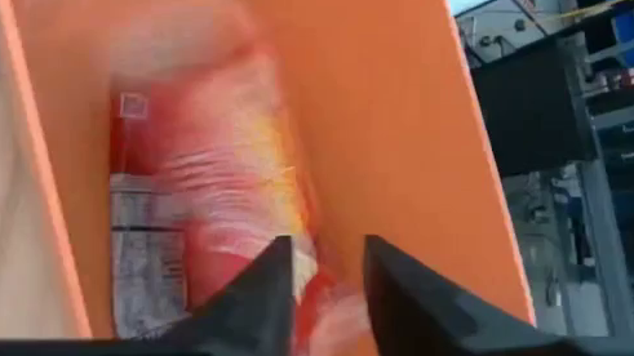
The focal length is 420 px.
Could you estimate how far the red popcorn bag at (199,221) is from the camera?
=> roughly 19.2 centimetres
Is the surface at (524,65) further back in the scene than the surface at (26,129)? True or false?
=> true
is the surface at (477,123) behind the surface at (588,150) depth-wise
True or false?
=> false
